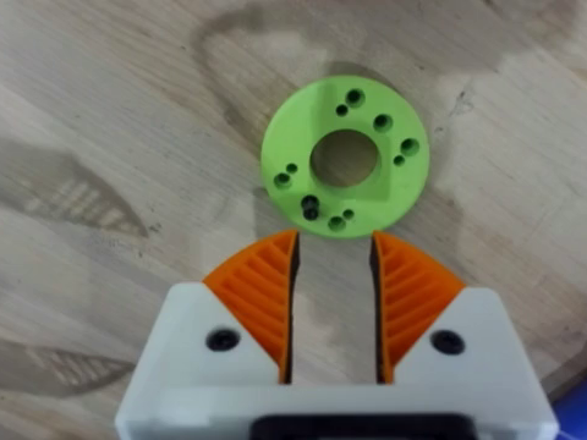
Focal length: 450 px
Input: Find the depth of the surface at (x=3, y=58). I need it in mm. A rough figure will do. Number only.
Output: 238
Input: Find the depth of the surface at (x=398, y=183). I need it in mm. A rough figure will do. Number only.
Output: 233
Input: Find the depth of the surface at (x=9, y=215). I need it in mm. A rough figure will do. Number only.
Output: 275
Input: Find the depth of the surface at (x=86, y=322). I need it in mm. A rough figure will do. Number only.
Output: 303
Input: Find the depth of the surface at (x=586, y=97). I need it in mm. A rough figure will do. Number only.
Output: 226
